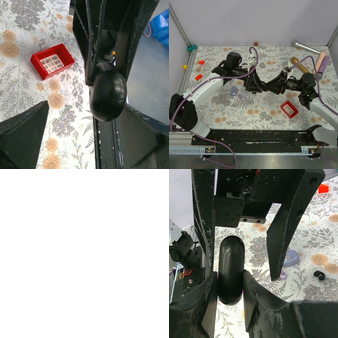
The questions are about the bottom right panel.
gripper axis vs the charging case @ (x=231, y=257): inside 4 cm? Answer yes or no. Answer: Yes
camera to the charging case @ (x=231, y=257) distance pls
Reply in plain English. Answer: The charging case @ (x=231, y=257) sits 13.6 cm from the camera.
